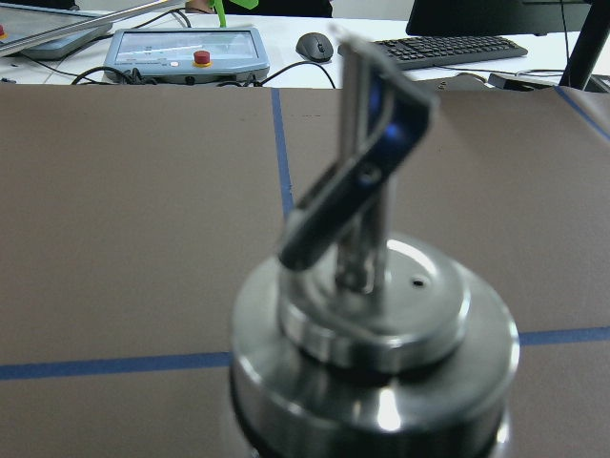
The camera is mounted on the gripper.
Distance to point 152,68 exceeds distance to point 559,428 by how much?
Roughly 52.6 cm.
Depth to point 433,55, please.
About 95.7 cm.
Range to point 59,85?
The depth is 53.8 cm.
